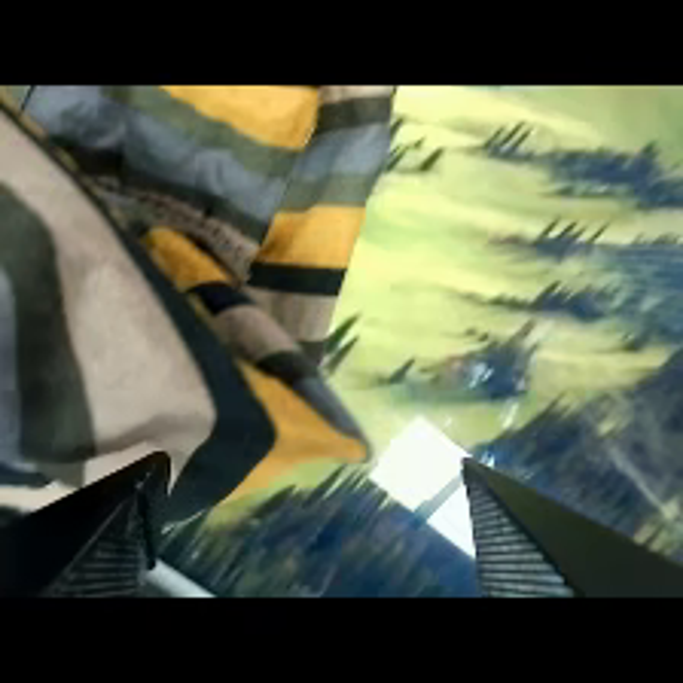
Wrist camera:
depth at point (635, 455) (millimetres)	433
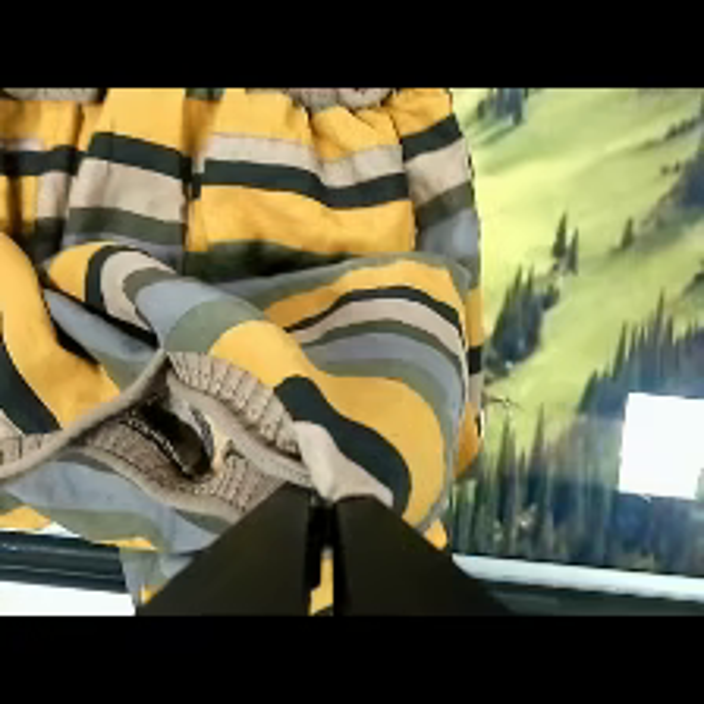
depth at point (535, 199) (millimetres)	410
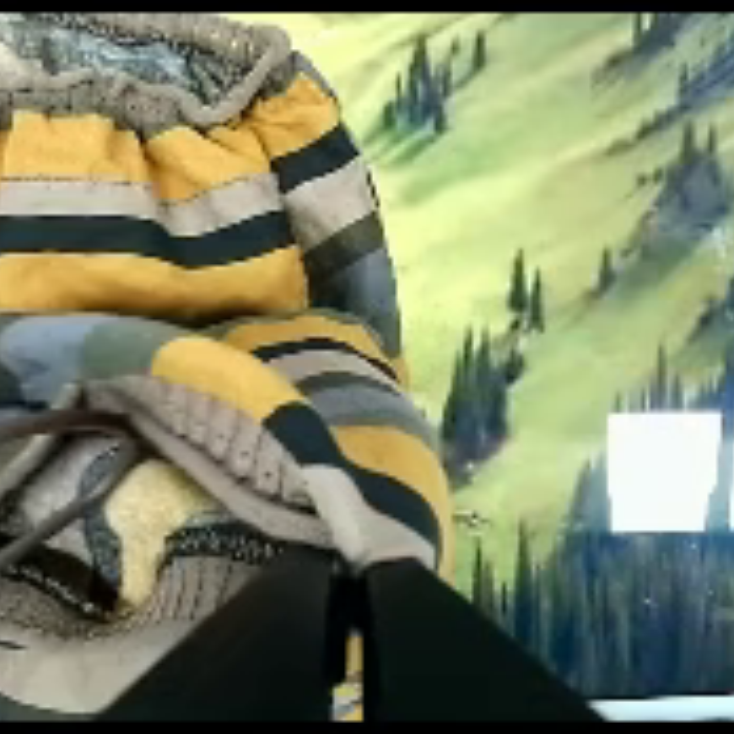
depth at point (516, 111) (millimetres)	425
